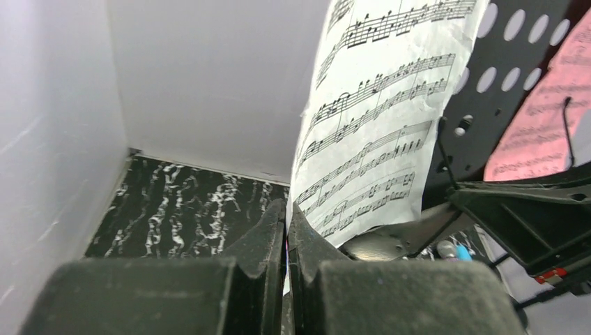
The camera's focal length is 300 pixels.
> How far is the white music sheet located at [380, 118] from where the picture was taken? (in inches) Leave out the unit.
7.2
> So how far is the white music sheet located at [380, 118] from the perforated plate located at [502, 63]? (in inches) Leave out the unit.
6.4
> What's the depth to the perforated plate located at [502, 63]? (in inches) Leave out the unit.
10.2
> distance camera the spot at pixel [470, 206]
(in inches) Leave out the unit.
9.7
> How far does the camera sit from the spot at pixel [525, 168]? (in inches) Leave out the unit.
15.7
